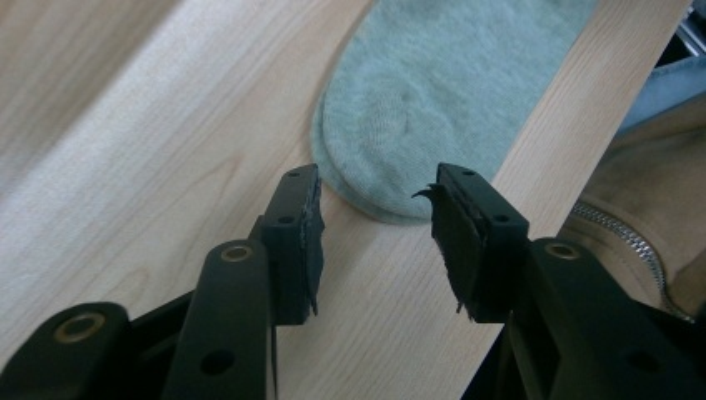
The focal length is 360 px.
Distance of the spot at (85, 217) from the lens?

About 12.0 centimeters

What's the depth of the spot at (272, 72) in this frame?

About 13.4 centimeters

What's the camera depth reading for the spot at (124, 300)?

About 12.1 centimeters

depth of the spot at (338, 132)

About 13.1 centimeters

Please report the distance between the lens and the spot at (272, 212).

About 8.2 centimeters

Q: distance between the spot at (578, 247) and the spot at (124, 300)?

About 13.5 centimeters

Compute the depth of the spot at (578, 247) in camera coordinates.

About 7.4 centimeters

